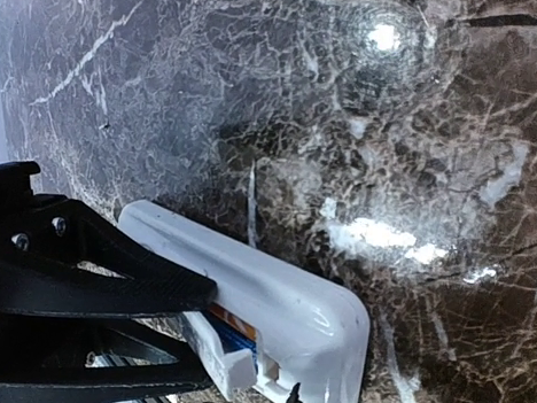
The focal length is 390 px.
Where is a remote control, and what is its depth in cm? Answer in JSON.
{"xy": [283, 297], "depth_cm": 10.2}
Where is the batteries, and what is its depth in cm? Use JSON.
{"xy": [234, 332], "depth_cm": 10.9}
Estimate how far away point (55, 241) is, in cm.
13.0
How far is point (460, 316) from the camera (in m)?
0.082
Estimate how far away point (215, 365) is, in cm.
10.6
